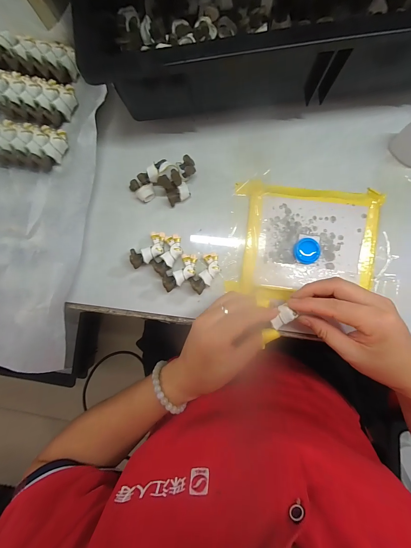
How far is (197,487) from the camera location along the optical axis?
20.1 centimetres

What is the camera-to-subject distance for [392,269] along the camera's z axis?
291 millimetres

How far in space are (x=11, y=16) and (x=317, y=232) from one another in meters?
0.444

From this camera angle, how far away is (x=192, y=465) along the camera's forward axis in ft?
0.722

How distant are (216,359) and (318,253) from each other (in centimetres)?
17.0

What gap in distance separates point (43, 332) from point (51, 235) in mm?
109

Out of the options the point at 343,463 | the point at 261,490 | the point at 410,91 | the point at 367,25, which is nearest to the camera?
the point at 261,490

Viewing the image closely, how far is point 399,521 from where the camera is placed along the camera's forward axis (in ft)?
0.641

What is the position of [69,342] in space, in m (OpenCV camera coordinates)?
(-0.513, 0.260, 0.942)

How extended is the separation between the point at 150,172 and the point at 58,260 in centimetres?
14.4

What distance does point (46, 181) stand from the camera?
11.26 inches

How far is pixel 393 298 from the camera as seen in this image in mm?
288

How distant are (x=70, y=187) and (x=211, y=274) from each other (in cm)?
19.3

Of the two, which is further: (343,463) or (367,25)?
(367,25)

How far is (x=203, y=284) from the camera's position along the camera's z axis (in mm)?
281

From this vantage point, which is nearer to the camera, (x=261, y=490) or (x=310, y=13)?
(x=261, y=490)

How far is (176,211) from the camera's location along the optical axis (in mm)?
306

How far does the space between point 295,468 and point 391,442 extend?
1.225ft

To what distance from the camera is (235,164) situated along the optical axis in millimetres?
304

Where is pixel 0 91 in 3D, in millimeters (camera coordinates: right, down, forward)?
(-225, -201, 274)

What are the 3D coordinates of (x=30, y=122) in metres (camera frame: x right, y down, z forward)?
(-0.199, -0.172, 0.284)

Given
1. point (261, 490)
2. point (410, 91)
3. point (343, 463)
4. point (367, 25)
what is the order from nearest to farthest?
1. point (261, 490)
2. point (343, 463)
3. point (367, 25)
4. point (410, 91)
